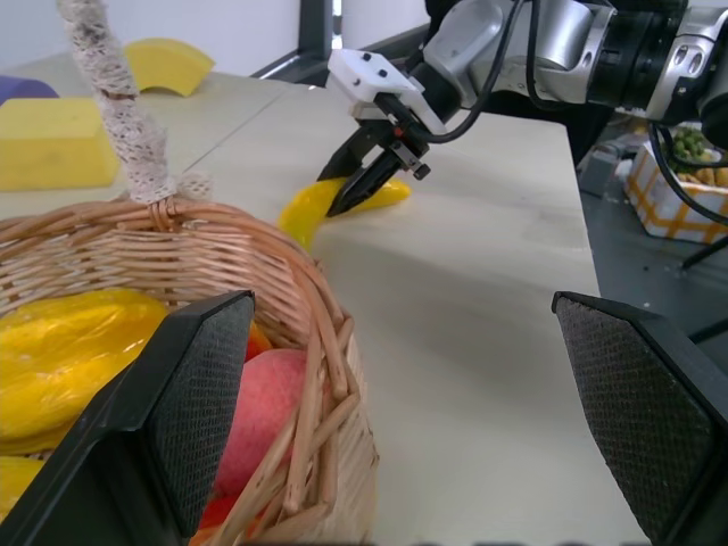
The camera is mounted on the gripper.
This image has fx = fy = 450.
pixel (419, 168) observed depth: 342 mm
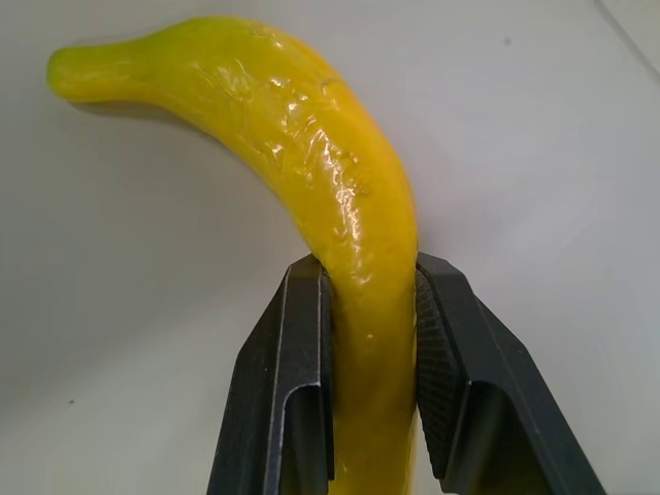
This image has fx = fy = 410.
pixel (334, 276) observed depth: 81 mm
